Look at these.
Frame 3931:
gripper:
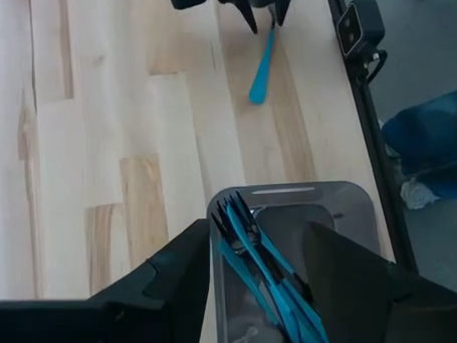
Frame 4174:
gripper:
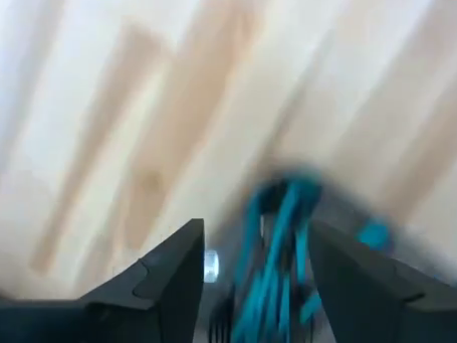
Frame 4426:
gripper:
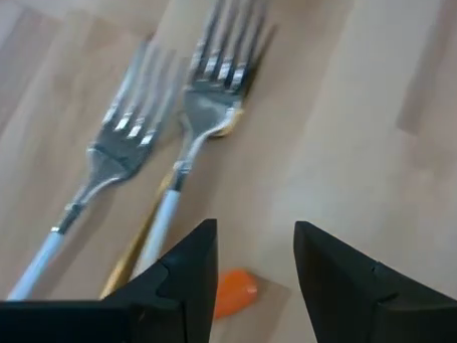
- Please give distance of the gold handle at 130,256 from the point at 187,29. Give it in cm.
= 12
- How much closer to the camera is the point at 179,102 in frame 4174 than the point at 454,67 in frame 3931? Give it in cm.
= 104
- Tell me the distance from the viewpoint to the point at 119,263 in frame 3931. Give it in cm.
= 33
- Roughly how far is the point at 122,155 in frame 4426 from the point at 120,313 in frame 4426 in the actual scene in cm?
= 13
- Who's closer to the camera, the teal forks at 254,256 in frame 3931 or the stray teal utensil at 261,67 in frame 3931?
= teal forks
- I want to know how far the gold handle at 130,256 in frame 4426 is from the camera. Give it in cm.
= 15
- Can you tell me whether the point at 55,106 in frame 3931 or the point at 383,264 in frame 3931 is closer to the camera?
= point at 383,264 in frame 3931
